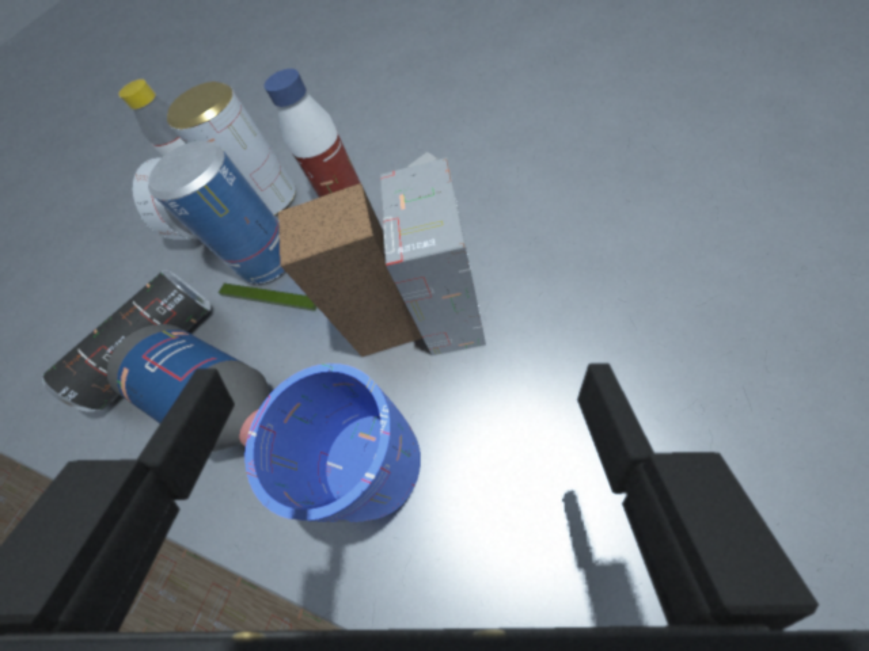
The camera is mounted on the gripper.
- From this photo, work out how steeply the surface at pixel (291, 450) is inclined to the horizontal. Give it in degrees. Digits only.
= 88
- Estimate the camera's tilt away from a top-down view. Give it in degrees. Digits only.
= 31
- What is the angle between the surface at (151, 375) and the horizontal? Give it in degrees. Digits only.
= 9
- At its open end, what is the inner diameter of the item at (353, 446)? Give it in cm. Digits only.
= 7.5
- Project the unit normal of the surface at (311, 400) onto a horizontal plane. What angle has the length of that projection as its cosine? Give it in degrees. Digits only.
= 1
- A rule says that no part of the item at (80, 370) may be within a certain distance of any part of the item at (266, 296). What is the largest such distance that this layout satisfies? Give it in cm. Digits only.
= 1.3
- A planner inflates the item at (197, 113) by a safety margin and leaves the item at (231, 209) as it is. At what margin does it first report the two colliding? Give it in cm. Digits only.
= 2.8
